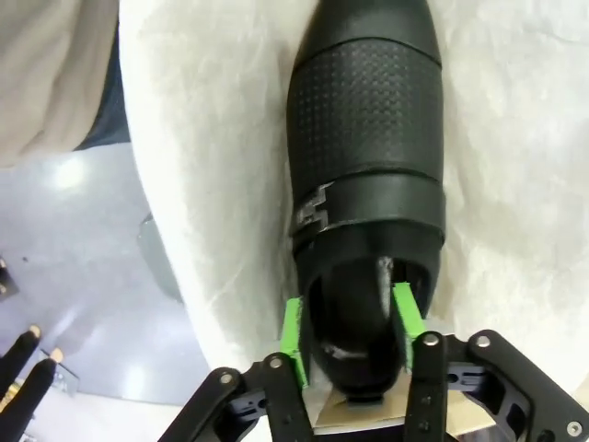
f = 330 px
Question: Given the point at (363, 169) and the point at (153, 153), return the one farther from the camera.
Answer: The point at (363, 169).

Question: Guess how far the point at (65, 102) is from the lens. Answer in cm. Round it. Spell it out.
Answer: Twenty-seven centimetres.

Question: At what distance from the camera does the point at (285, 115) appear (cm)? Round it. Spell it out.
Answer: Eighteen centimetres.

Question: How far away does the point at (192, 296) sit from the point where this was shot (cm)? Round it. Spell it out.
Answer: Thirteen centimetres.

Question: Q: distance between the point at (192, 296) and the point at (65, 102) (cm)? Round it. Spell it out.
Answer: Twenty-eight centimetres.

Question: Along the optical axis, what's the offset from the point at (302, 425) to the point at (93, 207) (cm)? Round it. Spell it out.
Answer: One hundred sixteen centimetres.

